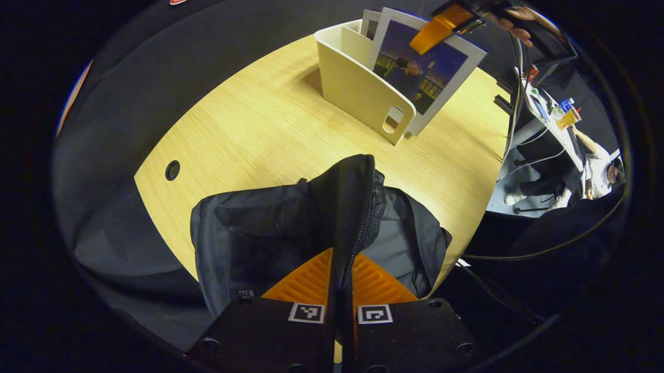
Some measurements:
Question: Given the black schoolbag at (256, 229) and the wooden table at (256, 121), return the one closer to the camera.
Answer: the black schoolbag

Question: At what distance from the camera does the book at (421, 72) appear in inches?
Answer: 8 inches

Question: Assess if the spot at pixel (259, 56) is at a larger distance from the camera than the cream bookshelf at (358, 87).
Answer: yes

